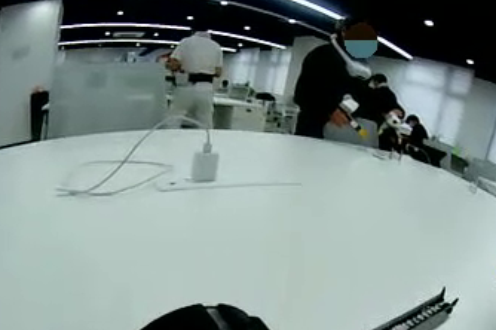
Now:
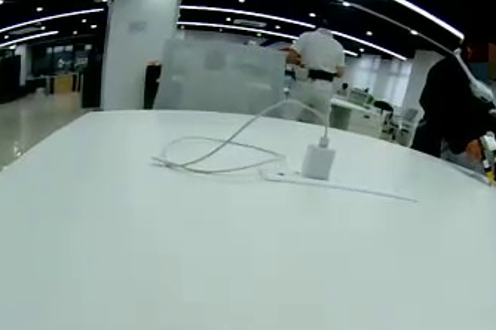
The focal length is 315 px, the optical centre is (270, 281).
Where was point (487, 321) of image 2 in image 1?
[378, 273]
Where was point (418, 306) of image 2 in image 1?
[311, 272]
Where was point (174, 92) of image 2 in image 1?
[62, 118]
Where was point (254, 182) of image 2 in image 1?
[151, 194]
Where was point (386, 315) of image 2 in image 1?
[285, 284]
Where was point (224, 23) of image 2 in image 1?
[104, 37]
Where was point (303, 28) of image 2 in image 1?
[182, 32]
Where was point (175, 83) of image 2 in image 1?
[63, 109]
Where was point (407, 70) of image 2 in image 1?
[287, 58]
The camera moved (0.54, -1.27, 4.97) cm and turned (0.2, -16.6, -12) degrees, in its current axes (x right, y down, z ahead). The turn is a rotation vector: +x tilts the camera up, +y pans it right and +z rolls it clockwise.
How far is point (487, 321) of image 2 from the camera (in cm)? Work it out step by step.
In image 1: (378, 273)
Lens distortion: too large to triangulate
Depth by eye: about 27.5 cm
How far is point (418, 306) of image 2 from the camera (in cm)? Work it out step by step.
In image 1: (311, 272)
Lens distortion: too large to triangulate
Depth by eye: about 27.2 cm
